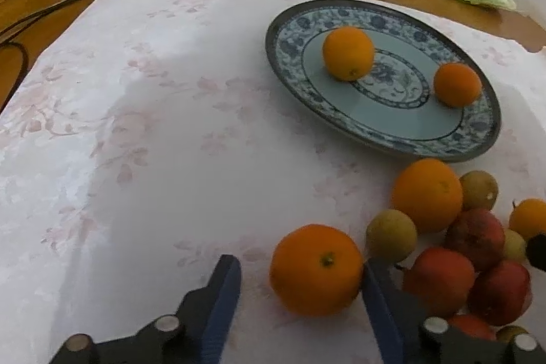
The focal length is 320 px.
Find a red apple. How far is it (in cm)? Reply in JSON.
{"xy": [478, 234], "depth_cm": 12.2}
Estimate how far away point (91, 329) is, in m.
0.10
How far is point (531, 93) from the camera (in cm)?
25.6
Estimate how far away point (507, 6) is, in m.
0.37
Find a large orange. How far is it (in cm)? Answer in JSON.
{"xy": [315, 273], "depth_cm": 10.5}
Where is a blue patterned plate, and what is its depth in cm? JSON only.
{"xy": [389, 109], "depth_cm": 19.0}
